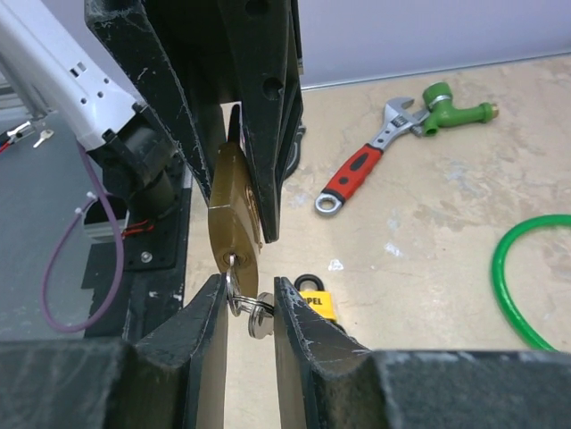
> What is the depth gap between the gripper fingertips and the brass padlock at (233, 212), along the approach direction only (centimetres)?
1.7cm
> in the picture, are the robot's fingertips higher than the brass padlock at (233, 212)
no
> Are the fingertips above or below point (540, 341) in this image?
above
